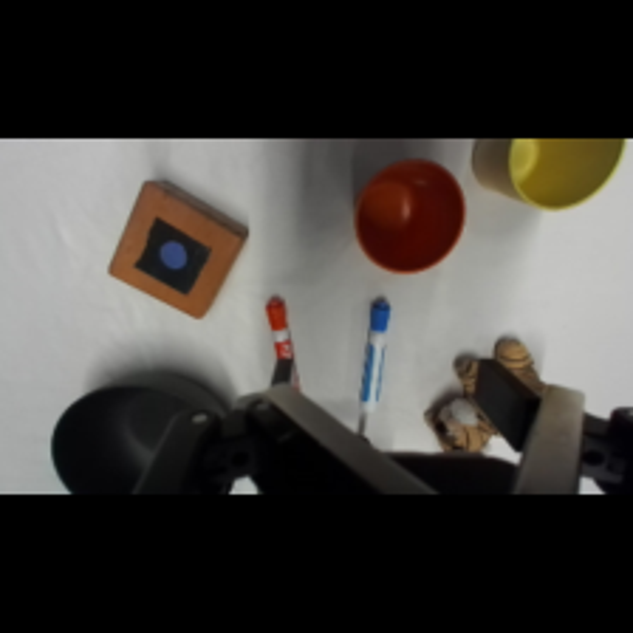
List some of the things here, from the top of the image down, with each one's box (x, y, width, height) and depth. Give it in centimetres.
yellow cup: [472, 138, 153, 74], 29.4 cm
red cup: [356, 161, 110, 113], 31.4 cm
orange wooden block: [110, 184, 139, 135], 28.9 cm
red marker: [266, 297, 34, 93], 33.8 cm
blue marker: [359, 300, 31, 135], 34.2 cm
tiger plush toy: [424, 339, 121, 113], 37.4 cm

